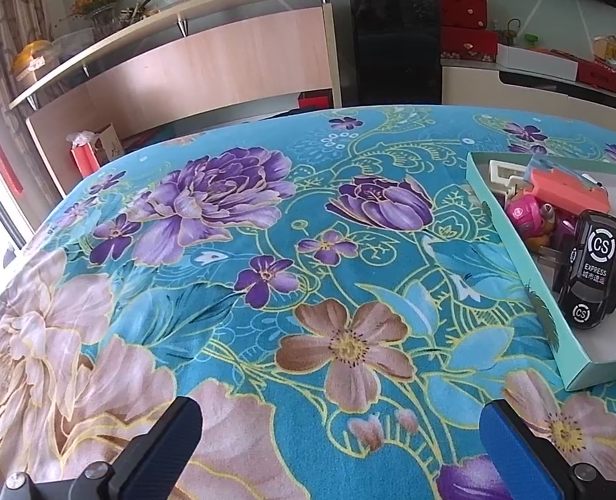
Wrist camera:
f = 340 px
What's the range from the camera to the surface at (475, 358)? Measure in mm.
158mm
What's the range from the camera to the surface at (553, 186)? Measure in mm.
186mm
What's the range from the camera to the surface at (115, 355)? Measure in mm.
199mm
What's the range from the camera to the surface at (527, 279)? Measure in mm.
180mm
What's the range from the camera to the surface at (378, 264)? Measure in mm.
225mm
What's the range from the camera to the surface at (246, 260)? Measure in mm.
247mm
